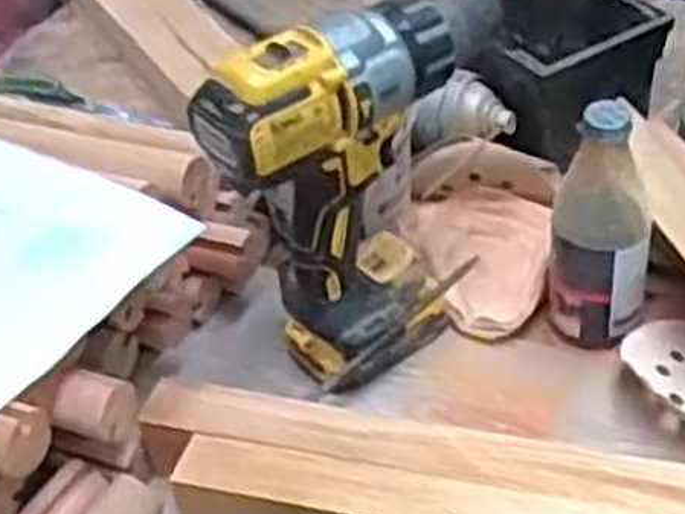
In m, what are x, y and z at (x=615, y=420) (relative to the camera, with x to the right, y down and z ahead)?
(0.168, 0.100, 0.695)

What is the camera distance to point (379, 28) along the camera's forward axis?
63.7 cm

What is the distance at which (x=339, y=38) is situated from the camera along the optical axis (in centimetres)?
62.4

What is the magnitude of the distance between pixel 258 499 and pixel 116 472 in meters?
0.100

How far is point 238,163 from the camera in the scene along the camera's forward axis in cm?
61.6

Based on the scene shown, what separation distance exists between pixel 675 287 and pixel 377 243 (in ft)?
0.663

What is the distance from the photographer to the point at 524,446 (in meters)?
0.622

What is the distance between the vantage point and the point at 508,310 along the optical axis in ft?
2.581

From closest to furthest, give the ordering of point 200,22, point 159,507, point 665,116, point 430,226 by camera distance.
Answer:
point 159,507 → point 430,226 → point 665,116 → point 200,22

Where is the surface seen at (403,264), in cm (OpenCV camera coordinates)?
(4.0, 0.5, 74.1)

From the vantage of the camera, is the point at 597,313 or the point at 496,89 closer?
the point at 597,313

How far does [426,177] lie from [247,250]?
6.52 inches

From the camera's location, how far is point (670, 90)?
1.003m

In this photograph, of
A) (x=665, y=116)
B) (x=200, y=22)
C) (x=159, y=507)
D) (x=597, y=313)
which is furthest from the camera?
(x=200, y=22)

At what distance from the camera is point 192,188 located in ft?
2.491

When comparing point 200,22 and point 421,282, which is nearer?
point 421,282

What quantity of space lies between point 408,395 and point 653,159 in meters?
0.221

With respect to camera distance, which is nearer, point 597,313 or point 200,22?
point 597,313

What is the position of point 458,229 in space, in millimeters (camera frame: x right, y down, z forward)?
(87, -21, 854)

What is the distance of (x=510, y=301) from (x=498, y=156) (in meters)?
0.124

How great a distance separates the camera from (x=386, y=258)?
744mm

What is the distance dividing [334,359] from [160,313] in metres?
0.118

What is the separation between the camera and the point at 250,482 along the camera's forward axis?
2.075 feet
